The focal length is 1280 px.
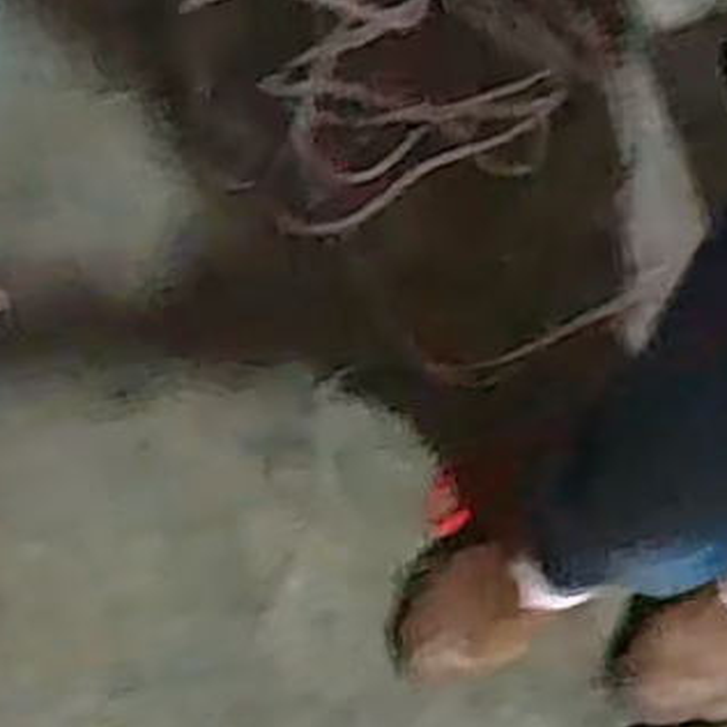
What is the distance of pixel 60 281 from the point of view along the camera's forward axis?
49.54 inches

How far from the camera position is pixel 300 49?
51.85 inches

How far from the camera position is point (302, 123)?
4.263 ft

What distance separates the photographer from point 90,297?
126.2 centimetres

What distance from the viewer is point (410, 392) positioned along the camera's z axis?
3.976ft

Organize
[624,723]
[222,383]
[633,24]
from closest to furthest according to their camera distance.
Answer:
1. [624,723]
2. [222,383]
3. [633,24]

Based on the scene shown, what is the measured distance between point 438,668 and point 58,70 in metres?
0.703

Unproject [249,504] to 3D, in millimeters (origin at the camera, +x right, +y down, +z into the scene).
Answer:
(-105, 130, 1165)

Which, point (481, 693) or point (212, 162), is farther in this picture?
point (212, 162)

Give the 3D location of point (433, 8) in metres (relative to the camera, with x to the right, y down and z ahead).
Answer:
(0.069, -0.359, 1.333)

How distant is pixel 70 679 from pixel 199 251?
442mm

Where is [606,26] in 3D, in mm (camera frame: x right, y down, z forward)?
(248, -345, 1363)

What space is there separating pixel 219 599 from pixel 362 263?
40.5 centimetres

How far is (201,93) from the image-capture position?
4.301ft

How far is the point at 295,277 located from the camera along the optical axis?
4.363 ft

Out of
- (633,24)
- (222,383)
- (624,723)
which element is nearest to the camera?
(624,723)

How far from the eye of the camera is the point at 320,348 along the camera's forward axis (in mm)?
1361

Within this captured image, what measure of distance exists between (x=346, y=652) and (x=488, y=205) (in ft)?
1.649

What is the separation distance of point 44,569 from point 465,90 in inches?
25.67

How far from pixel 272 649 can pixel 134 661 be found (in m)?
0.120

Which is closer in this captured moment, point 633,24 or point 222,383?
point 222,383

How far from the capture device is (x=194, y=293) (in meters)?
1.294
